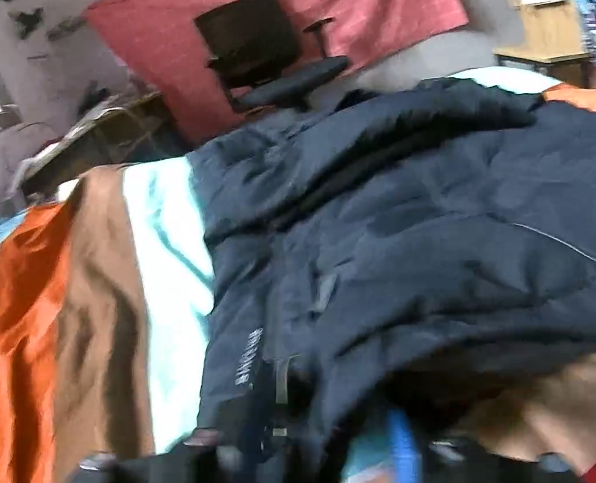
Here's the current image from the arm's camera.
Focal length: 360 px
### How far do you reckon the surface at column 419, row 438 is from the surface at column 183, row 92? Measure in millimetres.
1920 mm

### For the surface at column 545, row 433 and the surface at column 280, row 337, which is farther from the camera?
the surface at column 280, row 337

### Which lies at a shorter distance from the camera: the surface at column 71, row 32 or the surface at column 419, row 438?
the surface at column 419, row 438

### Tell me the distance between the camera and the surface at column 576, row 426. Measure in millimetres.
132 mm

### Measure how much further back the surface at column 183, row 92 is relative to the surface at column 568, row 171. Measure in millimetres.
1452 mm

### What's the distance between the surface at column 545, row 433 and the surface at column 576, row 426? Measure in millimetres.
20 mm

